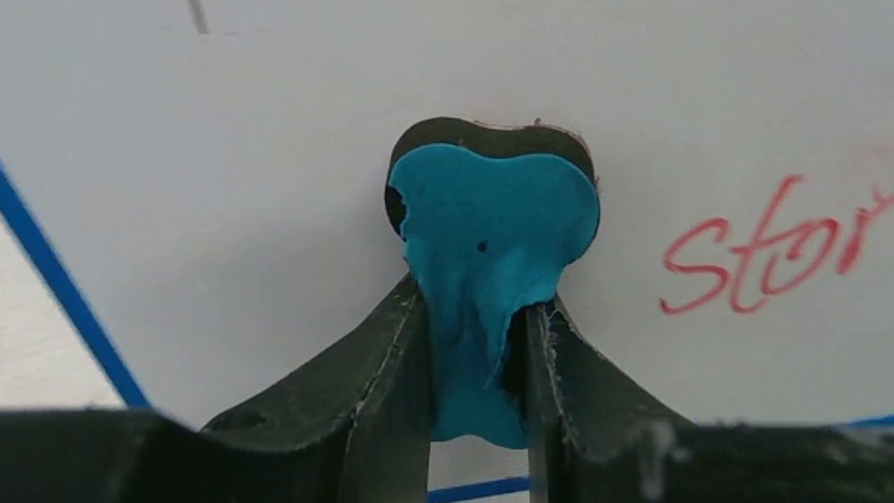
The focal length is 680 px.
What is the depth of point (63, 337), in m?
0.206
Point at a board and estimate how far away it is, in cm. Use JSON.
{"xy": [833, 21], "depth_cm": 12.9}
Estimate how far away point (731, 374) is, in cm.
17.9
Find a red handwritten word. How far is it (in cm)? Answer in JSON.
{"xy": [800, 245], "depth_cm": 15.9}
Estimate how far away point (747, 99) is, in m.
0.137
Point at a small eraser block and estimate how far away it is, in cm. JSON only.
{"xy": [490, 186], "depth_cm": 12.0}
